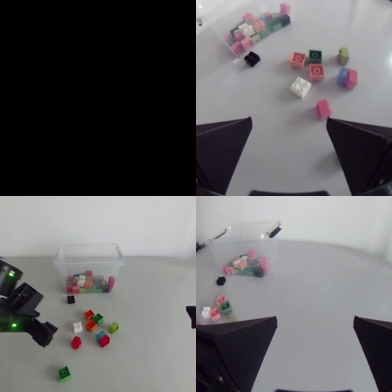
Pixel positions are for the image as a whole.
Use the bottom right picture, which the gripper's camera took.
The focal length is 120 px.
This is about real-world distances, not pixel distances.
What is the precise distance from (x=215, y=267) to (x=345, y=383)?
0.706 metres

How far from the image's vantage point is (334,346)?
0.872ft

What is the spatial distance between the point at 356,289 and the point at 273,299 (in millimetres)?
285

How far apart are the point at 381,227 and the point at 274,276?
0.639m

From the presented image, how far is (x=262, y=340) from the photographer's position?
83mm

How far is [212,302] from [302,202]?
2.084 feet

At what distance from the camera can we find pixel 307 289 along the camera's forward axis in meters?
0.407

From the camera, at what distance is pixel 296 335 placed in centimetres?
29.6

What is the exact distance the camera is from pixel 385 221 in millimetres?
465

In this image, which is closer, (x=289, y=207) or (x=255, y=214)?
(x=289, y=207)

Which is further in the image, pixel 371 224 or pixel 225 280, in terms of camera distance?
pixel 371 224

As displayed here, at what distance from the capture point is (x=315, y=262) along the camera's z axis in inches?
20.73

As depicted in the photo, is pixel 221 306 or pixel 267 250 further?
pixel 267 250

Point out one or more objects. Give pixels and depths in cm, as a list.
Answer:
- container [246, 248]: 36.3 cm

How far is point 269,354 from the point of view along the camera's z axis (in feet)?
0.867

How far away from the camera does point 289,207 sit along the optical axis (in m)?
0.571

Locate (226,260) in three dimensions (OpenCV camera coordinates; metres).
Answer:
(-0.273, -0.126, 0.423)

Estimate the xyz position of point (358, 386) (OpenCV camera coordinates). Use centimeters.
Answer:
(12.8, 20.7, 18.7)
